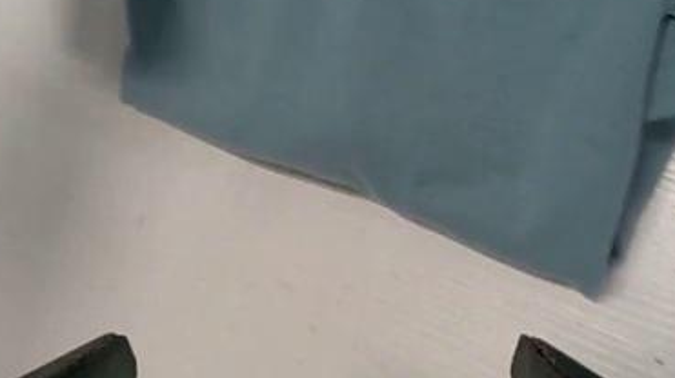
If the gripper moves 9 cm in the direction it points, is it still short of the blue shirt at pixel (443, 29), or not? Yes.
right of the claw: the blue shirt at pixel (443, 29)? Yes.
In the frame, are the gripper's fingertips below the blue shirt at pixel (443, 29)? Yes.
